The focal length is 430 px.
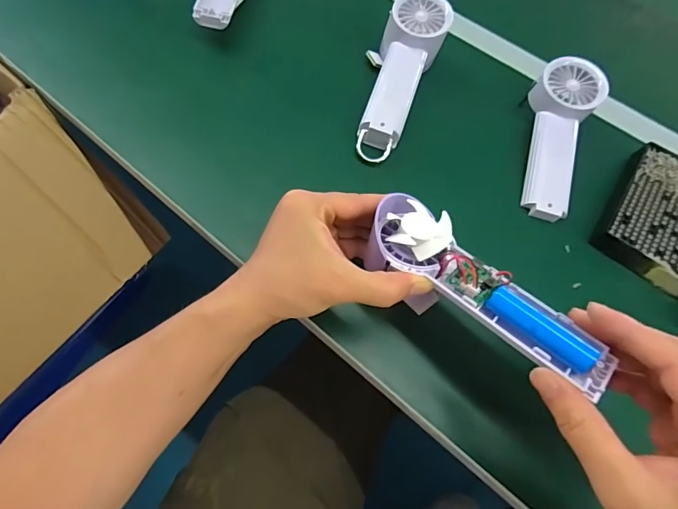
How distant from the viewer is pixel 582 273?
417 millimetres

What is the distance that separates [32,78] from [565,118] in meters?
0.555

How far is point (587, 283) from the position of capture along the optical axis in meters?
0.414

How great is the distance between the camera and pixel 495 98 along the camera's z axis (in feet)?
1.660

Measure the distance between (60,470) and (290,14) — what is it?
0.519 m

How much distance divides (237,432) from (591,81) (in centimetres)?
51.3

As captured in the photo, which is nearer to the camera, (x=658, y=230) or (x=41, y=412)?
(x=41, y=412)

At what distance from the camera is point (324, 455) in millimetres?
449

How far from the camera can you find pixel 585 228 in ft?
1.443

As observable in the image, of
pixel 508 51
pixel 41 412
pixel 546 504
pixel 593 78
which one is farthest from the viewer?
pixel 508 51

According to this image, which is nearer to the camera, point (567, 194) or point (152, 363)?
point (152, 363)

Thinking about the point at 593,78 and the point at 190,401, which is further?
the point at 593,78

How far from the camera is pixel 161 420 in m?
0.303

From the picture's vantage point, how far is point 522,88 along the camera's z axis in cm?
50.1

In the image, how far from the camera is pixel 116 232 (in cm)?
45.6

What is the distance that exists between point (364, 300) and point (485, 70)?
0.371 metres

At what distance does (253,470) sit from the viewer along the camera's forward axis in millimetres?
425

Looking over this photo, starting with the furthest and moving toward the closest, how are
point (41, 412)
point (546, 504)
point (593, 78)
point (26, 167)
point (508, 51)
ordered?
point (508, 51) > point (593, 78) > point (26, 167) > point (546, 504) > point (41, 412)

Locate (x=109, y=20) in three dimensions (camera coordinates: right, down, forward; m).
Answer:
(-0.275, -0.280, 0.470)

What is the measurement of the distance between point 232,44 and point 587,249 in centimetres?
43.0

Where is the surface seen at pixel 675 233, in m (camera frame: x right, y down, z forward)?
(0.307, -0.022, 0.441)

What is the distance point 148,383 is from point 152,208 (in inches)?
9.88

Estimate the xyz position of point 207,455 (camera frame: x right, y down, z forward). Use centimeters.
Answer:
(-14.2, 21.2, 45.5)
